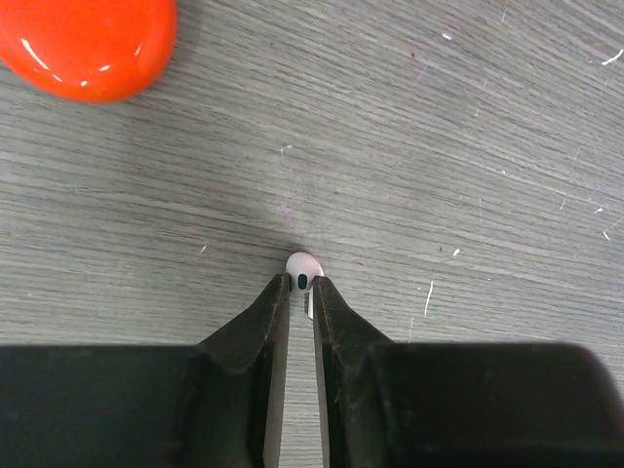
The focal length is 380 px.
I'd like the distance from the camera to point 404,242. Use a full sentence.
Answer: Point 404,242 has a depth from the camera of 16.6cm.
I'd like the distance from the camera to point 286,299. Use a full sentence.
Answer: Point 286,299 has a depth from the camera of 12.5cm.
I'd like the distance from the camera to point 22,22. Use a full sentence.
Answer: Point 22,22 has a depth from the camera of 9.4cm.
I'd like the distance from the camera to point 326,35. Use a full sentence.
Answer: Point 326,35 has a depth from the camera of 13.3cm.
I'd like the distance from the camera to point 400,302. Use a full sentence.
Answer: Point 400,302 has a depth from the camera of 17.5cm.
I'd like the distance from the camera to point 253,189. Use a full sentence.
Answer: Point 253,189 has a depth from the camera of 14.1cm.
